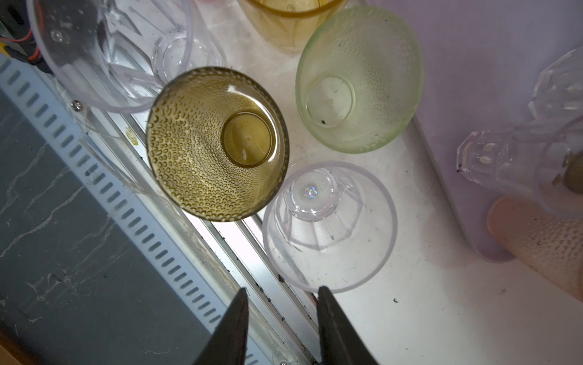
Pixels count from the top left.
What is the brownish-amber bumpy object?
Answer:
A textured drinking glass
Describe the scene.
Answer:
Several cups or glasses, some clear and some tinted, stand or lie on a pale surface beside a lavender panel. A light blue slotted strip runs diagonally on the left, next to a dark grey veined surface. Two dark gripper fingers reach in from the bottom edge.
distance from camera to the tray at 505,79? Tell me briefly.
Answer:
Looks like 187 millimetres.
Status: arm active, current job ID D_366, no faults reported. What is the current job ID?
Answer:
D_366
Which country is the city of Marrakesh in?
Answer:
Marrakesh is in Morocco.
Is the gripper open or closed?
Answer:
Open
